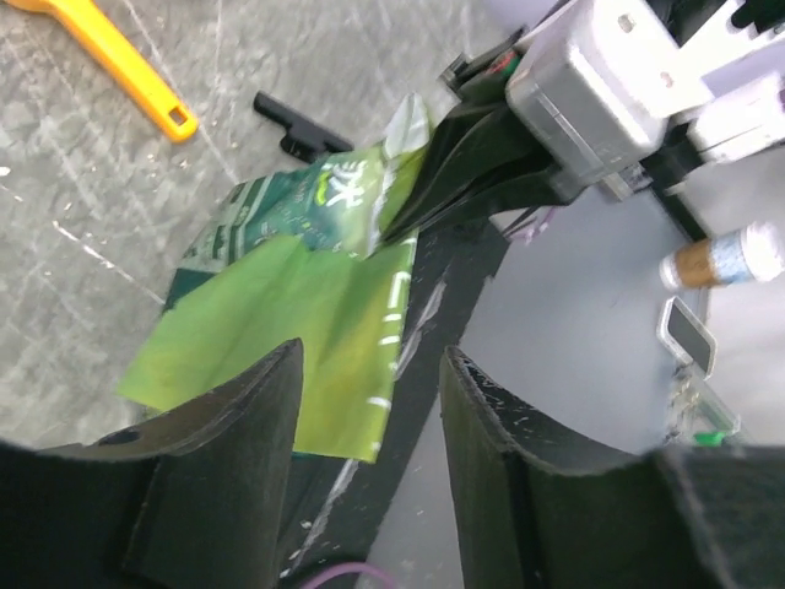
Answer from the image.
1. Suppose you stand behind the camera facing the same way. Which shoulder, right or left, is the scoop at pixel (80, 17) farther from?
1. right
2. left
1.
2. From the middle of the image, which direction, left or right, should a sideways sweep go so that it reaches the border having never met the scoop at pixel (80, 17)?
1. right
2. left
1.
